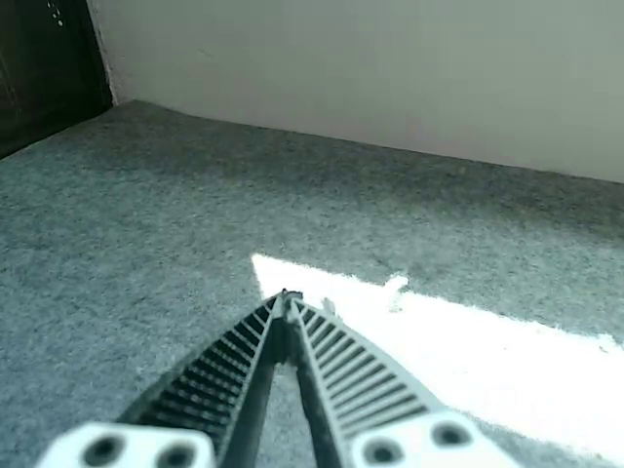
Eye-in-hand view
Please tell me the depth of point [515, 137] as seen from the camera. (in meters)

It's roughly 0.412 meters from the lens.

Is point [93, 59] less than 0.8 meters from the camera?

Yes

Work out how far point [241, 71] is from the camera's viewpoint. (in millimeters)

Close to 478 millimeters.

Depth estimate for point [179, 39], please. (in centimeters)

Point [179, 39] sits about 48.5 centimeters away.

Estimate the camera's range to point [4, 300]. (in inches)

Approximately 11.2 inches.

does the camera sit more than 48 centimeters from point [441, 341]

No

